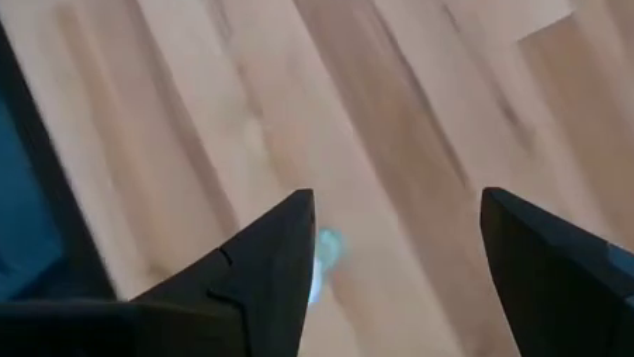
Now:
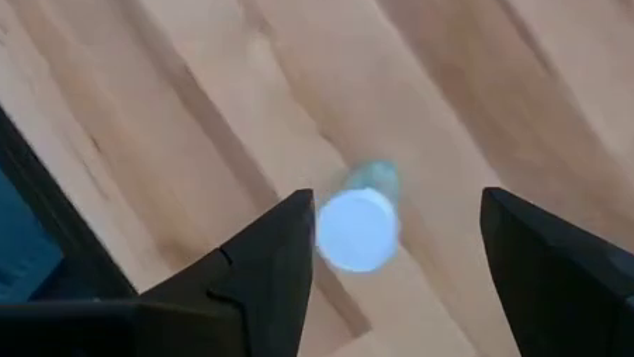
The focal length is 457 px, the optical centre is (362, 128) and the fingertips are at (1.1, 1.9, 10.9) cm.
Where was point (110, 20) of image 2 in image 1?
[146, 88]
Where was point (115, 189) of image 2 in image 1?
[121, 214]
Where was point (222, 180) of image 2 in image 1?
[206, 223]
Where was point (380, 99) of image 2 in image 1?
[335, 181]
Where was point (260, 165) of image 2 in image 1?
[238, 218]
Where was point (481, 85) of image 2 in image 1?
[411, 183]
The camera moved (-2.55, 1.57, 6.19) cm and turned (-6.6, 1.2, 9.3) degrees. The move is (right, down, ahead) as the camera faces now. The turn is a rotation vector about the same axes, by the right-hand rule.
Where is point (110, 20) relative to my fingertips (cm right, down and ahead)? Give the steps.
Same point in image 1: (146, 88)
Lens distortion: small
Corrected for the turn = (146, 88) rotated by (6.6, -1.2, -9.3) degrees = (123, 71)
Disparity in y = 71 - 20 = 51 px
Pixels from centre = 71 - 128 = -57 px
Depth = (focal length × move down - pixels from centre × move ahead) / disparity = (457 × 1.57 - (-57) × 6.19) / 51 = (717.49 - (-352.83)) / 51 = 1070.32 / 51 = 21.0 cm
Right of the camera = (x - centre x) × depth / focal length = (110 - 362) × 21.0 / 457 = -11.6 cm
Down from the camera = (y - centre y) × depth / focal length = (20 - 128) × 21.0 / 457 = -5.0 cm
Offset = (right, down, depth) - fingertips = (-11.6, -5.0, 21.0) - (1.1, 1.9, 10.9) = (-12.7, -6.9, 10.1) cm
Is that point where the fingertips would close? no
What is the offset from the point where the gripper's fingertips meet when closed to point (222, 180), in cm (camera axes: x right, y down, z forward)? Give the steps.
Same point in image 1: (206, 223)
Lens distortion: small
Corrected for the turn = (206, 223) rotated by (6.6, -1.2, -9.3) degrees = (212, 194)
Disparity in y = 194 - 180 = 14 px
Pixels from centre = 194 - 128 = 66 px
Depth = (focal length × move down - pixels from centre × move ahead) / disparity = (457 × 1.57 - 66 × 6.19) / 14 = (717.49 - 408.54) / 14 = 308.95 / 14 = 22.1 cm
Right of the camera = (x - centre x) × depth / focal length = (222 - 362) × 22.1 / 457 = -6.8 cm
Down from the camera = (y - centre y) × depth / focal length = (180 - 128) × 22.1 / 457 = 2.5 cm
Offset = (right, down, depth) - fingertips = (-6.8, 2.5, 22.1) - (1.1, 1.9, 10.9) = (-7.9, 0.6, 11.2) cm
Is that point where the fingertips would close? no
